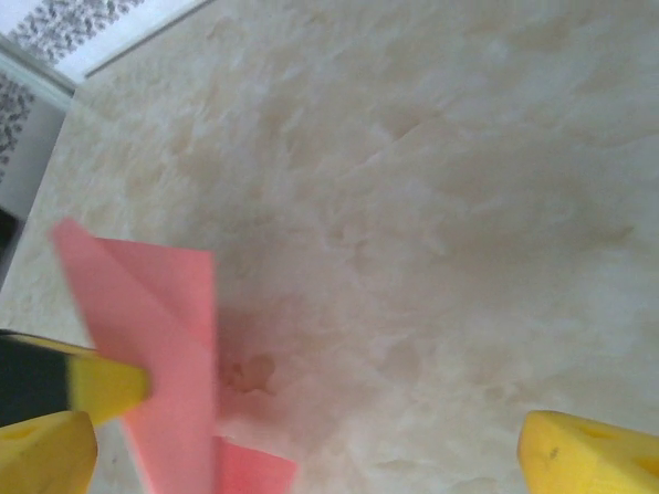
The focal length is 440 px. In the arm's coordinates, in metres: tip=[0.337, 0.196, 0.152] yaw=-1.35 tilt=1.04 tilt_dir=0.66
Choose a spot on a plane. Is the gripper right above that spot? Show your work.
Plane: at (161, 321)
Spot straight below the gripper: (490, 453)
Gap right in the image ≈ -0.126 m
Gap up in the image ≈ 0.065 m
Image right, in the arm's axes = (cos(yaw), sin(yaw)) = (cos(-1.35), sin(-1.35)) = (0.219, -0.976)
Image up, in the arm's axes = (-sin(yaw), cos(yaw)) = (0.976, 0.219)
Move = gap right × image right + gap up × image up = -0.126 × (0.219, -0.976) + 0.065 × (0.976, 0.219) = (0.036, 0.137) m
Target = tip + move = (0.337, 0.196) + (0.036, 0.137) = (0.373, 0.333) m
Length of the move = √(0.036² + 0.137²) = 0.142 m
Lined up (within 0.02 m)? 0.142 ≥ 0.02, so no
